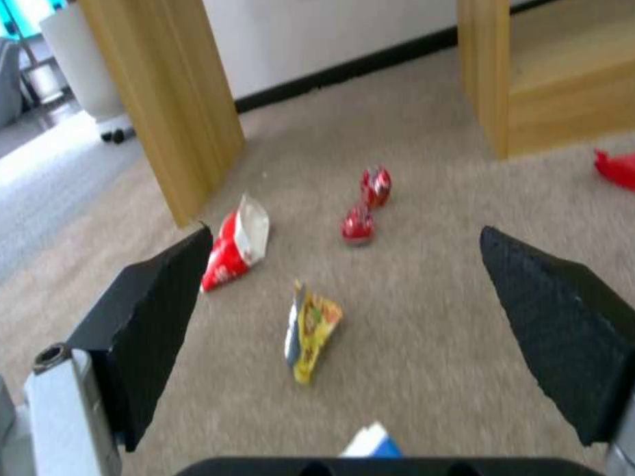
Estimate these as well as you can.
how far behind the yellow wrapper located at x=309, y=330, depth-wise, is point x=523, y=59? In mm, please. -> Just about 149mm.
Find the depth of point x=130, y=186. In mm, please. -> It's about 1023mm away.
does point x=33, y=238 exceed 1500mm in distance from the camera -> Nope.
Depth to point x=246, y=444, please. In mm, please. -> The camera is 358mm from point x=246, y=444.
Would point x=579, y=122 be farther from the viewpoint than point x=363, y=17? -> Nope.
Estimate the distance from the camera to point x=176, y=68. In mm, please. -> About 784mm.
Straight-line distance, point x=246, y=444 to point x=33, y=238? In mm, please. -> It's about 960mm.
